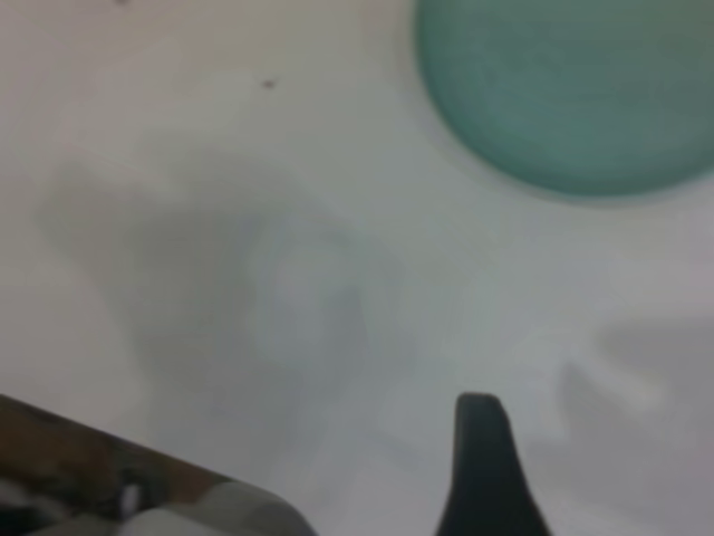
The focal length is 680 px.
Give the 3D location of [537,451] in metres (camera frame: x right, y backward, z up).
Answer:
(0.099, -0.364, -0.095)

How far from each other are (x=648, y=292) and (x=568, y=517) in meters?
0.12

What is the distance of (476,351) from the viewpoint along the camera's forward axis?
0.38m

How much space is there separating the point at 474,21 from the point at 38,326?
1.141ft

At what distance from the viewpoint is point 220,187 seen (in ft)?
1.45

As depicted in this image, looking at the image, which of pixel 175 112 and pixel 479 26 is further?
pixel 175 112

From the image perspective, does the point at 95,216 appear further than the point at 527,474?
Yes

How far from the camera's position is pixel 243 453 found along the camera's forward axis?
415mm

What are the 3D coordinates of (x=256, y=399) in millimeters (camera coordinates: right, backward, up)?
(-58, -416, -77)

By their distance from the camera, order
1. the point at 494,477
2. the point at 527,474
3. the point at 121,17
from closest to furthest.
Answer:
1. the point at 494,477
2. the point at 527,474
3. the point at 121,17

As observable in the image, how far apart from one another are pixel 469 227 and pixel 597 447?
13.6cm

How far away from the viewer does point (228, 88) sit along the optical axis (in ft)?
1.47

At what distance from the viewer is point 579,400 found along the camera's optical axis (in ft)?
1.18

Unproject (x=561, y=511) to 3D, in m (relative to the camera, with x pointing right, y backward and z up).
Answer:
(0.110, -0.357, -0.124)

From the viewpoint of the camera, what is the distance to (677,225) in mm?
358

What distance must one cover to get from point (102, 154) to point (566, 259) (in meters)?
0.31

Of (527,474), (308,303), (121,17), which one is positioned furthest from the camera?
(121,17)

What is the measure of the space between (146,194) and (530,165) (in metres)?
0.25

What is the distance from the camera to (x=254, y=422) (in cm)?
41.5

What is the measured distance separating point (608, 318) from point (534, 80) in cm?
13.9

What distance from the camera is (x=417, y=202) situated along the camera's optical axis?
0.40 meters

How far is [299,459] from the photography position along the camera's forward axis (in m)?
0.40

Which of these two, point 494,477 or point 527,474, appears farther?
point 527,474
